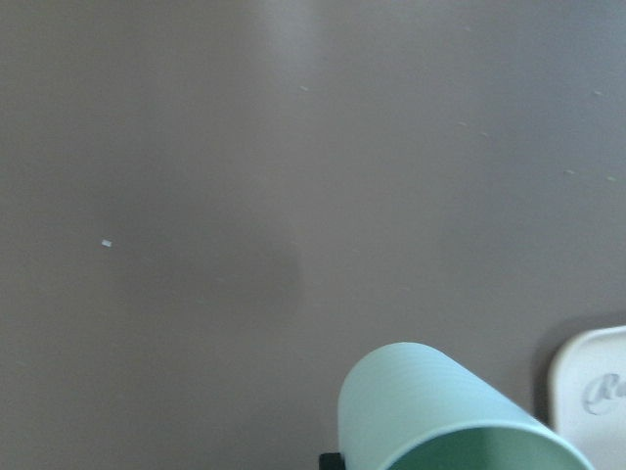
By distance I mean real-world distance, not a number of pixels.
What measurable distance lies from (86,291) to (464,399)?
8.78 inches

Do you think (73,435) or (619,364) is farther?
(619,364)

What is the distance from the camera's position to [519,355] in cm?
30.8

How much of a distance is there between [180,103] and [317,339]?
17.2cm

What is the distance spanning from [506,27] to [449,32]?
0.040m

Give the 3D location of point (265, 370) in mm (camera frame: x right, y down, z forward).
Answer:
(-30, 84, 289)

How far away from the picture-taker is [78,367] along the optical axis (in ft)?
0.906

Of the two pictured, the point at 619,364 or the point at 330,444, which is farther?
the point at 619,364

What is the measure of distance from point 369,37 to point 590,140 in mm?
168

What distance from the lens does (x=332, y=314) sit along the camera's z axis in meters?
0.294

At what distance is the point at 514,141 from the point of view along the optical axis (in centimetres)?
30.7

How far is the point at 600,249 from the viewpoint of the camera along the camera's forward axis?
0.315 m

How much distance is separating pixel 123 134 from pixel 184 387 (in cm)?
16.1

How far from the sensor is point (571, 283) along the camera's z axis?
312 millimetres

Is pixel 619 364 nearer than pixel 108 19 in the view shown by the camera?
No

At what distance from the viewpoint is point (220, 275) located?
0.286 m

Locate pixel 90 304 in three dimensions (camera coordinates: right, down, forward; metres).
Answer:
(-0.136, 0.040, 0.277)

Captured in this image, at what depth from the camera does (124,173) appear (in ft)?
0.917

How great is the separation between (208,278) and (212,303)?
0.016 m

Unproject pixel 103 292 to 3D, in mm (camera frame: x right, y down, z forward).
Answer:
(-128, 33, 278)

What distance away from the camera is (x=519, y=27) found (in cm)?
30.7
